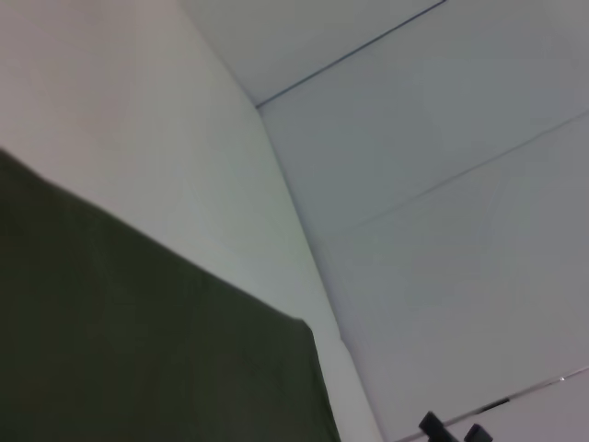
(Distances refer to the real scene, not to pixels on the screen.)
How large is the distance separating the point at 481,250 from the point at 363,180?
26.8 centimetres

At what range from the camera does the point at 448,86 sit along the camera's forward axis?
3.682ft

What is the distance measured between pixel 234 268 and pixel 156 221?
0.14 metres

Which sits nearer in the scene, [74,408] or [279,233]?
[74,408]

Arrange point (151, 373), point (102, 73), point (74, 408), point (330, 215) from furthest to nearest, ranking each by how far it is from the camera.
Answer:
point (330, 215) > point (102, 73) > point (151, 373) > point (74, 408)

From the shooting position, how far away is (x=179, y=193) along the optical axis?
1.808ft

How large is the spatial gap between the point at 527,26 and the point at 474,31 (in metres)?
0.10

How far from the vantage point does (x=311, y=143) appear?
1.19m

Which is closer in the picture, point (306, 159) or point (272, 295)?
point (272, 295)

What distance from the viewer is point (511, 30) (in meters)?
1.12

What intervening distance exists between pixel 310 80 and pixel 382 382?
0.67 m

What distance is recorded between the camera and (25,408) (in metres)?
0.24

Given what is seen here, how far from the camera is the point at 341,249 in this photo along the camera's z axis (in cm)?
106.8

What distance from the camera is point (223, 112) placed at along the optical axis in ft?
3.02

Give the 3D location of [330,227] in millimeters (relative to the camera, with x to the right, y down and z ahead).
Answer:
(83, 6, 1096)

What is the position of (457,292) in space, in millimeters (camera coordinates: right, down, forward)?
(285, 114, 949)

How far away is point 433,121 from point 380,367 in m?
0.49

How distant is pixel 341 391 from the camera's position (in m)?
0.79

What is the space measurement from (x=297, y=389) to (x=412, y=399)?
15.54 inches

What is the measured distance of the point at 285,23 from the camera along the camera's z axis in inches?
43.98

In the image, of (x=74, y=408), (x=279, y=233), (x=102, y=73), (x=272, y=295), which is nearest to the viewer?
(x=74, y=408)

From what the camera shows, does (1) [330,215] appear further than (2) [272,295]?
Yes

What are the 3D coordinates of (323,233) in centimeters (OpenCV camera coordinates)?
(6.9, 1.7, 109.6)
